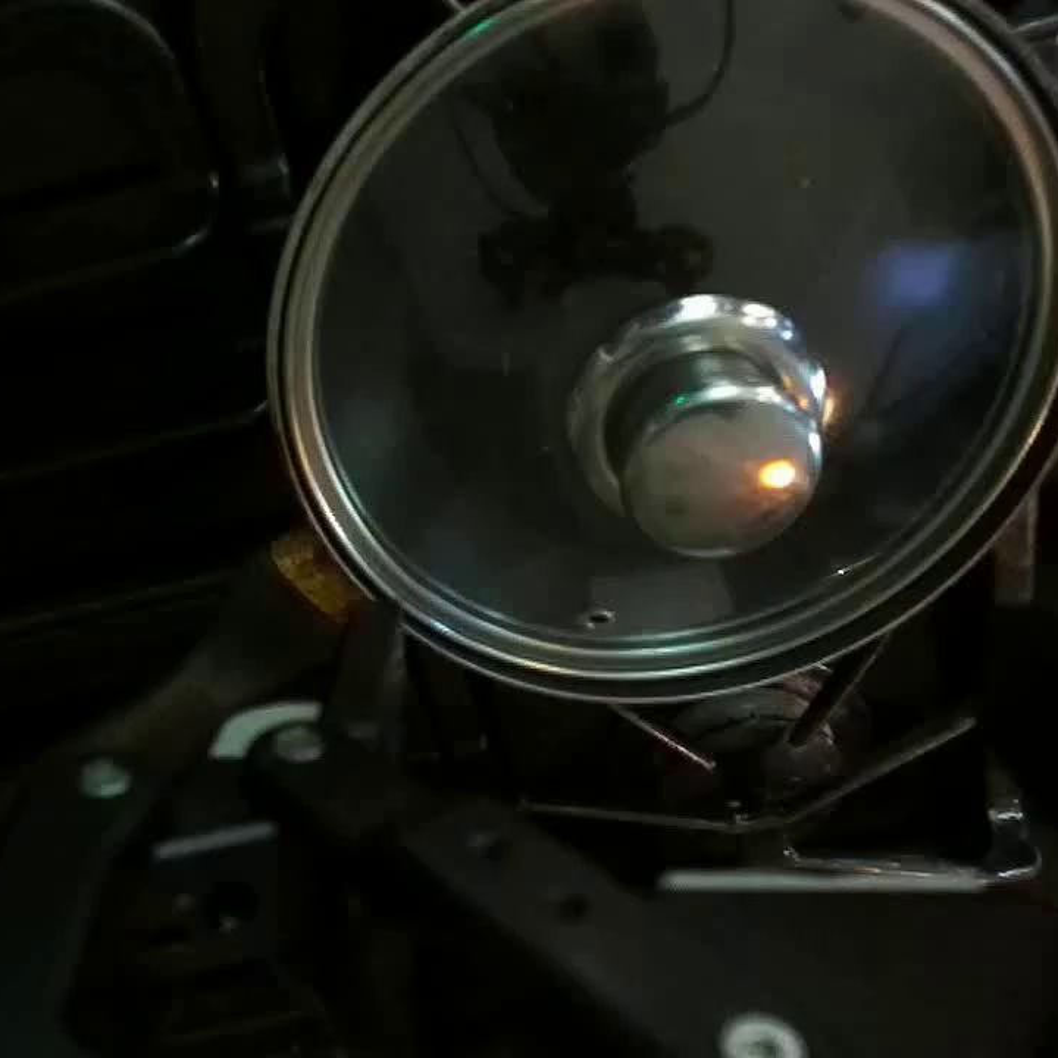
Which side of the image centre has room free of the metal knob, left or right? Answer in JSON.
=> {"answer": "left"}
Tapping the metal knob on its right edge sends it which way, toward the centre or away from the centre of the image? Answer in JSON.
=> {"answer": "toward the centre"}
